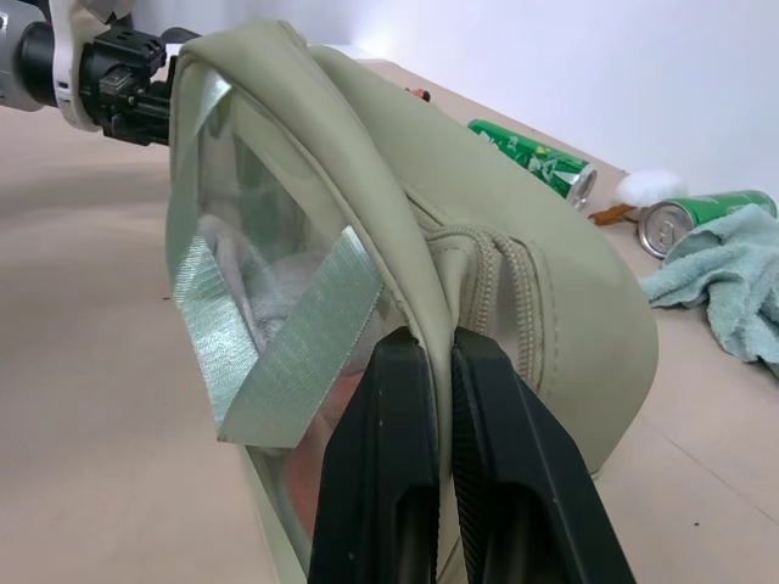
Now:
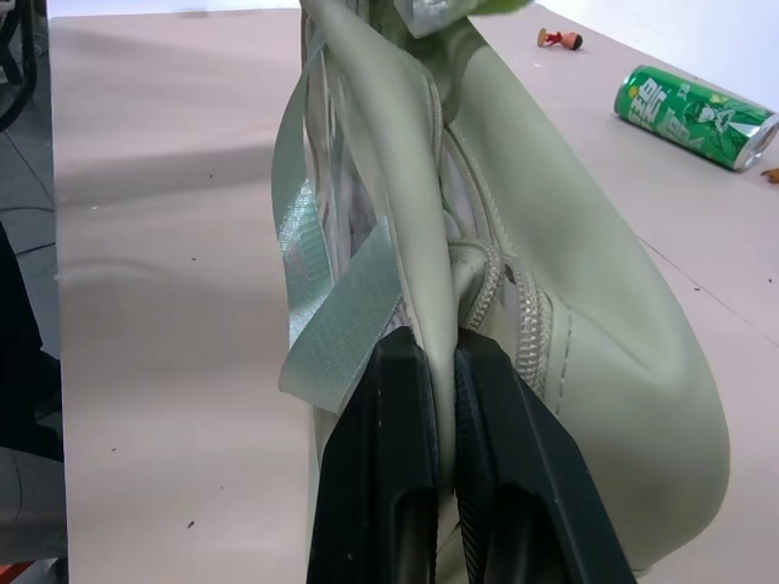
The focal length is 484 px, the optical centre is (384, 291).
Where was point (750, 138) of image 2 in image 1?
[572, 185]
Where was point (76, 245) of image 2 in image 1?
out of view
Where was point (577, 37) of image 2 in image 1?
[425, 93]
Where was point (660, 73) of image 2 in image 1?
[492, 127]
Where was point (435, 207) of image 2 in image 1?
moved
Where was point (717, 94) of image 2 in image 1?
[541, 145]
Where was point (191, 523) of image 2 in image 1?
out of view
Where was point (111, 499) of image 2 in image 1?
out of view
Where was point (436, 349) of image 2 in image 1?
moved
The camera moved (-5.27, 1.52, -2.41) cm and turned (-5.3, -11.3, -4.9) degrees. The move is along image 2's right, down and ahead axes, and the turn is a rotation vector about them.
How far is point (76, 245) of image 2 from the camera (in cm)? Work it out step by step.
Same point in image 1: out of view, so can't triangulate
Depth by eye: about 29.3 cm
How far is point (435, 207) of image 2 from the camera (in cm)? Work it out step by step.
Same point in image 1: it moved, so can't triangulate
Depth by eye: about 9.8 cm
